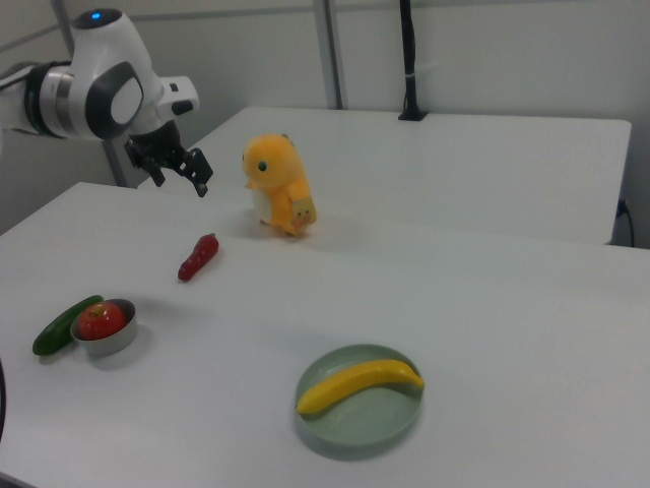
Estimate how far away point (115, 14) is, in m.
0.852
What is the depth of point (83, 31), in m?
0.829
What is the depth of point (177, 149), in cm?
102.1
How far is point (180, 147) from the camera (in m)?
1.027
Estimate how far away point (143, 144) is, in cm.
98.8
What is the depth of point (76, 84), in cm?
81.5
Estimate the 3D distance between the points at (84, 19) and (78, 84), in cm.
10.4
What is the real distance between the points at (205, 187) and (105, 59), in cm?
31.2
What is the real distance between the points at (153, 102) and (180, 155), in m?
0.117
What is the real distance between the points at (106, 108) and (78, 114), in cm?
3.6
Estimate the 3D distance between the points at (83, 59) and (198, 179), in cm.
28.6
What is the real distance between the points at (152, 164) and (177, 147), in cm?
7.0
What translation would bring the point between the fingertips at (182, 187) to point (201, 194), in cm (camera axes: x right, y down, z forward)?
4.0, 1.5, -2.6
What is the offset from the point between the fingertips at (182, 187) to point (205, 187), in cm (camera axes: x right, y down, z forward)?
4.8, 0.3, -2.8
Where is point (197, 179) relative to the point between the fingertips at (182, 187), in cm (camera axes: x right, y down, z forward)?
4.0, -0.9, -5.9
